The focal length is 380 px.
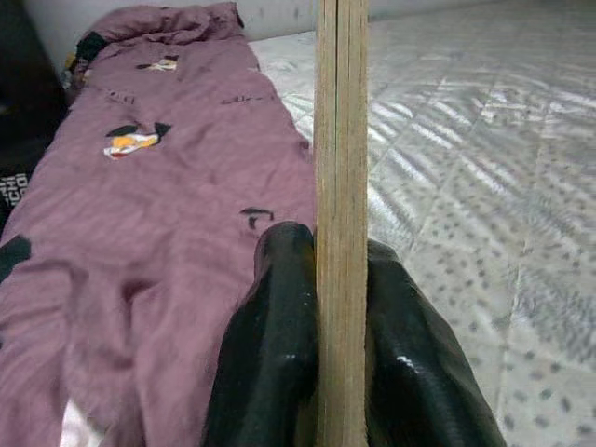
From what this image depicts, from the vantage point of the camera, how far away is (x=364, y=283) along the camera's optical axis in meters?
0.065

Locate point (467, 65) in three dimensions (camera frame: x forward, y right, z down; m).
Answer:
(0.831, 0.369, -0.348)

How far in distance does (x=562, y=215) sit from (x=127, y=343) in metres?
0.422

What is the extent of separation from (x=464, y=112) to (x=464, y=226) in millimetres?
320

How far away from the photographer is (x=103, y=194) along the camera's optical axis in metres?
0.487

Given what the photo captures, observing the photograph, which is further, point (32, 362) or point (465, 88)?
point (465, 88)

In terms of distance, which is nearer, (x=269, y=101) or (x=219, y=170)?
(x=219, y=170)

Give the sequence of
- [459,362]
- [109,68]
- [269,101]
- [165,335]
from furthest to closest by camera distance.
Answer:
[109,68], [269,101], [165,335], [459,362]

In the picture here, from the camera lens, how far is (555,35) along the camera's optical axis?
0.963 meters

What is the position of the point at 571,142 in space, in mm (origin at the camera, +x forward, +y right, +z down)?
(517, 371, -111)

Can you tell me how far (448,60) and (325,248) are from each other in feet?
3.123

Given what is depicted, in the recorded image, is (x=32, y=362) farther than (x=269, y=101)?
No

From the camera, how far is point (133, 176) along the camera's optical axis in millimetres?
522

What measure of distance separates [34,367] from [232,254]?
0.161 meters

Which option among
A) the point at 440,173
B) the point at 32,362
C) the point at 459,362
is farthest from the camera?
the point at 440,173

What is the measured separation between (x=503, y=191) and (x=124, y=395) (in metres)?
0.428

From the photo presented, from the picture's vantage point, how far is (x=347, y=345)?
6.3 centimetres

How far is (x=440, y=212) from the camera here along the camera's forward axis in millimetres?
420

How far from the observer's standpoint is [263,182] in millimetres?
465

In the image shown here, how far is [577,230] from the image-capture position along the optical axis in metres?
0.375

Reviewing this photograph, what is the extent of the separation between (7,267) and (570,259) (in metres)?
0.554

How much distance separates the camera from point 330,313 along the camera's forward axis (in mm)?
64

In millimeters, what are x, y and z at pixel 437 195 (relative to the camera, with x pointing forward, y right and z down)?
(449, 162, -33)
